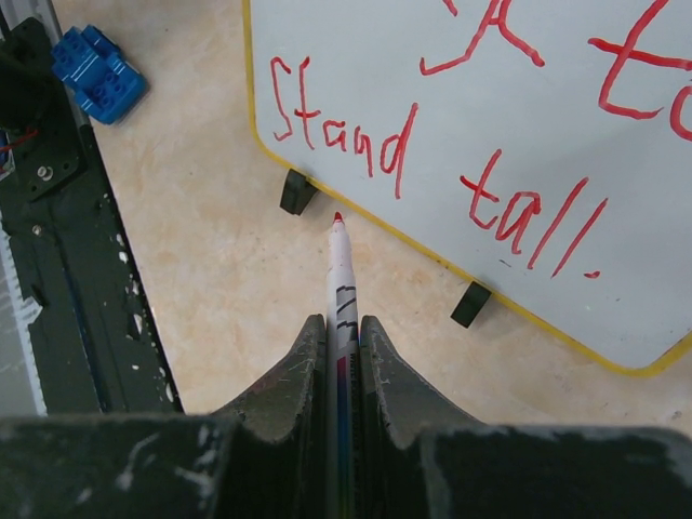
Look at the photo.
Query: Which is farther out, the spot at [626, 141] or the spot at [271, 285]?
A: the spot at [626, 141]
B: the spot at [271, 285]
Result: B
Query: depth from camera for the spot at [323, 156]
A: 31 centimetres
B: 61 centimetres
Result: A
Query: From the camera, how far is the spot at [547, 54]?
A: 40 centimetres
B: 85 centimetres
C: 182 centimetres
D: 19 centimetres
Result: D
Query: For the spot at [576, 372] and the spot at [149, 314], whose distance to the camera is larger?
A: the spot at [576, 372]
B: the spot at [149, 314]
Result: B
Query: The spot at [51, 361] is how far from the camera?
A: 19 centimetres
B: 41 centimetres
Result: B
Query: how far the spot at [149, 314] from the spot at [271, 285]
A: 25 centimetres
B: 55 centimetres
C: 12 centimetres
D: 5 centimetres
Result: C
Query: Measure how far the spot at [576, 372] and the spot at [323, 156] are from each other.
A: 31 centimetres
B: 21 centimetres
Result: B
Query: Between the spot at [547, 54] and the spot at [51, 361], how far is it?
A: 15 centimetres
B: 26 centimetres
C: 44 centimetres
Result: C
